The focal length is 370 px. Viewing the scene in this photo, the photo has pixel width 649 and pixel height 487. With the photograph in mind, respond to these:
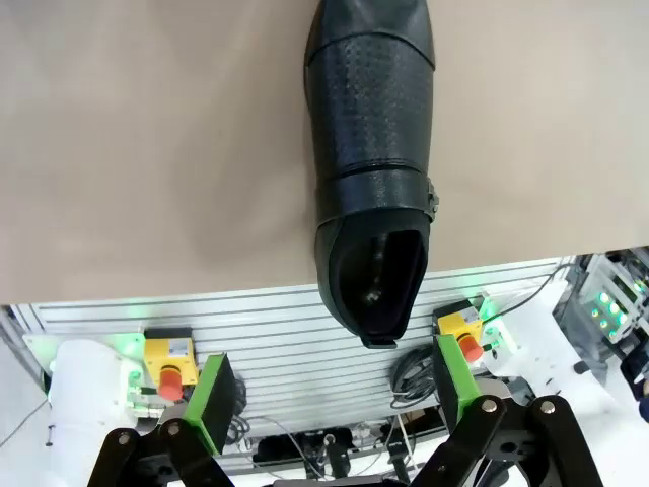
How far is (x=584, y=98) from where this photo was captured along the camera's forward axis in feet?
0.909

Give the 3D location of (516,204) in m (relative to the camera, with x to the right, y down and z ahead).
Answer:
(0.193, -0.046, 0.339)

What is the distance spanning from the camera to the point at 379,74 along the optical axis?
188 millimetres

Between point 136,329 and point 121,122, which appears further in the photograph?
point 136,329

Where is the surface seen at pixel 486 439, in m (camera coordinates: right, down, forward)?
(0.043, 0.051, 0.084)

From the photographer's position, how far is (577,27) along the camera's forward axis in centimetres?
23.0

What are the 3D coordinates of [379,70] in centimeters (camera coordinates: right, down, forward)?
(3.0, -9.9, 18.7)

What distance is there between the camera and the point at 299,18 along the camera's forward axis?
0.661ft

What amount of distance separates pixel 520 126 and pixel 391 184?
0.594ft

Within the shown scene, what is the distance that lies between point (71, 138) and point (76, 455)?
421 mm

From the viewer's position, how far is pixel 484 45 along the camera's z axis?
233 millimetres

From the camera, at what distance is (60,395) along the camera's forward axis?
1.352ft

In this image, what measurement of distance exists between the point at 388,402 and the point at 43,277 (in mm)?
769

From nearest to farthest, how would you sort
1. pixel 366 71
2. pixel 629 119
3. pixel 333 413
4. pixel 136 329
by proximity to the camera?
pixel 366 71 < pixel 629 119 < pixel 136 329 < pixel 333 413

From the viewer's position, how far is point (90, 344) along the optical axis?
48.3 centimetres

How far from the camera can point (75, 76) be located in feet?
0.603

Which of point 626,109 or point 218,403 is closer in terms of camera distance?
point 218,403

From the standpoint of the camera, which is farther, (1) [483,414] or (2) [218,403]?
(2) [218,403]

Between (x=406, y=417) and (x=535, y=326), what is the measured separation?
44.9 centimetres

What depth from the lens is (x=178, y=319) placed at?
0.517m

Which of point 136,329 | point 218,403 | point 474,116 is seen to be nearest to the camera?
point 218,403

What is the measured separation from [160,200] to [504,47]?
291mm

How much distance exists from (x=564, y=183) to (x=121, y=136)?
1.366ft
